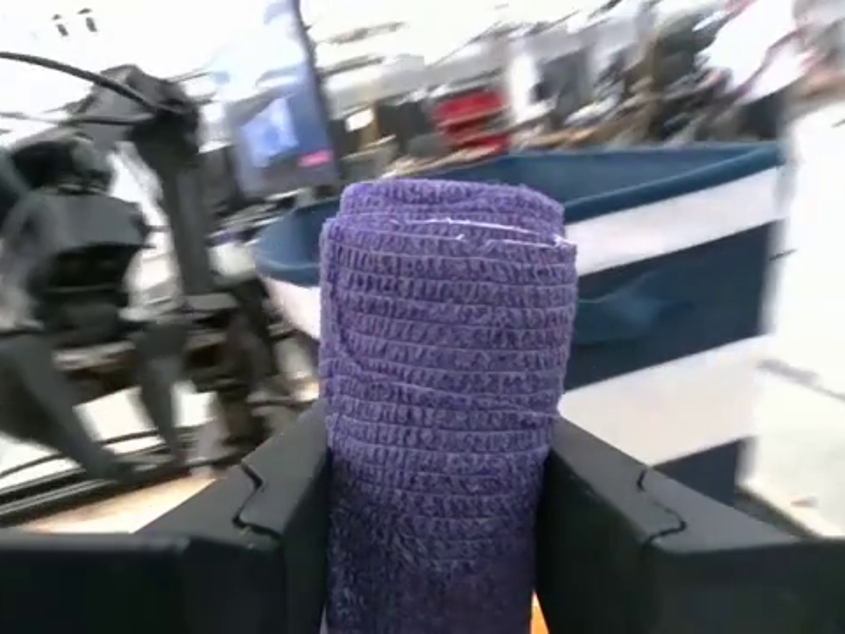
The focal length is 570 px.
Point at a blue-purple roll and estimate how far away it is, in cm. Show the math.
Location: (448, 388)
Opposite edges: (325, 405), (556, 408)
Apparent size = √((556 − 325)² + (408 − 405)²) = 231 px
Actual size ≈ 3.3 cm
Distance from the camera = focal length × actual size / apparent size = 570 × 3.3 / 231 = 8.1 cm
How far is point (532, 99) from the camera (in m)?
4.145
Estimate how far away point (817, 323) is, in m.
2.354
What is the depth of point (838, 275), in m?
2.708
